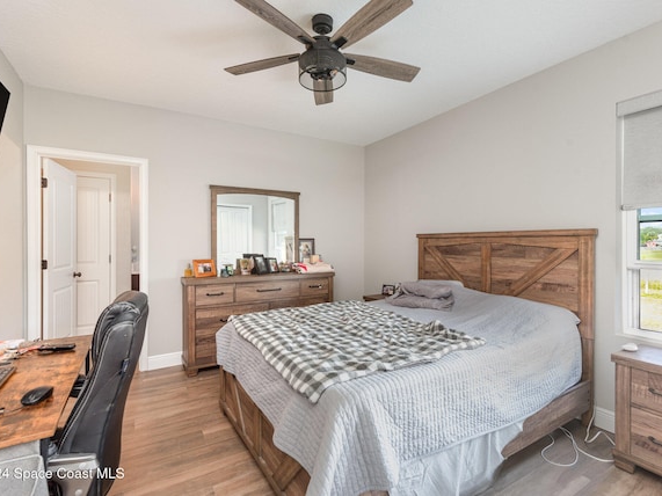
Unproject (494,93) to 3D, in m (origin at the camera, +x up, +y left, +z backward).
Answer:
(1.40, -1.48, -3.02)

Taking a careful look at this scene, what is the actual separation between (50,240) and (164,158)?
4.29 ft

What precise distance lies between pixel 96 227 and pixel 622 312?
5.72 meters

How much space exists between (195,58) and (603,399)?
3833mm

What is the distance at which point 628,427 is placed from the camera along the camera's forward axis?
1.88 metres

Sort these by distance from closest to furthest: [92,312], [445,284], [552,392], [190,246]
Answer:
[552,392] < [445,284] < [190,246] < [92,312]

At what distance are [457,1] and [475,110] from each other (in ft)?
4.77

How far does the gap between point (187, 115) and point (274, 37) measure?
180cm

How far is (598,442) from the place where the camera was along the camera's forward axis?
7.10ft

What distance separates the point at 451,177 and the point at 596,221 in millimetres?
1378

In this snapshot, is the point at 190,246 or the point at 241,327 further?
the point at 190,246

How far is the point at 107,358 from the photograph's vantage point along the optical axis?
117 centimetres

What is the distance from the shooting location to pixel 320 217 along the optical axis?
4.50 metres

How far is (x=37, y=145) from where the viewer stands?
119 inches

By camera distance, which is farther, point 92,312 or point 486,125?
point 92,312

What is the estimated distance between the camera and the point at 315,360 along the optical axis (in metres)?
1.62

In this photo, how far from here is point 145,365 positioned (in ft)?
11.4

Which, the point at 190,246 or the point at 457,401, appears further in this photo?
the point at 190,246

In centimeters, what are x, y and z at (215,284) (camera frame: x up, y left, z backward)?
(-37, 116, -341)

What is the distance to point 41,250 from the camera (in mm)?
3117

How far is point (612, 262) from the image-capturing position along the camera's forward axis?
2279 millimetres

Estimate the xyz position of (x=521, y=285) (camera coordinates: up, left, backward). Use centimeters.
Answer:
(-31, -156, -274)

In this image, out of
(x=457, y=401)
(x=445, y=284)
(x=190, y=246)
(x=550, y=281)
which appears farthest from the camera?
(x=190, y=246)
